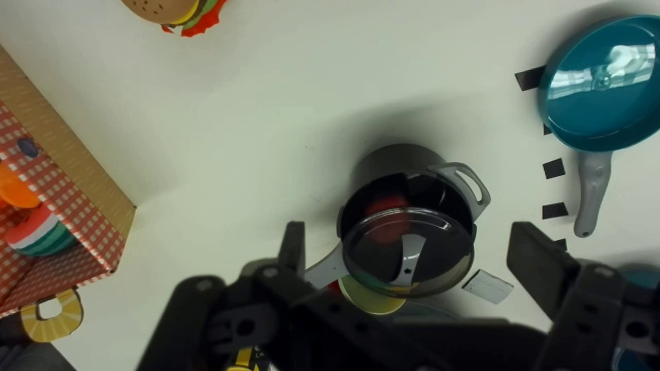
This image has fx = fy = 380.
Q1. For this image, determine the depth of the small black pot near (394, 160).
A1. about 33.6 cm

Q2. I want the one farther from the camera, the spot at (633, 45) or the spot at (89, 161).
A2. the spot at (89, 161)

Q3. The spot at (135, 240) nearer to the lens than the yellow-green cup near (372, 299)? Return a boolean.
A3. false

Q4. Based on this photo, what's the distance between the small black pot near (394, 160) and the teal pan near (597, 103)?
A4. about 19.4 cm

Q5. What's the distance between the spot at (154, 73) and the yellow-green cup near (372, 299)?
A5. about 31.0 cm

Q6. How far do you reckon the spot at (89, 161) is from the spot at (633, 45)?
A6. about 52.3 cm

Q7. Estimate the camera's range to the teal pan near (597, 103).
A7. about 34.5 cm

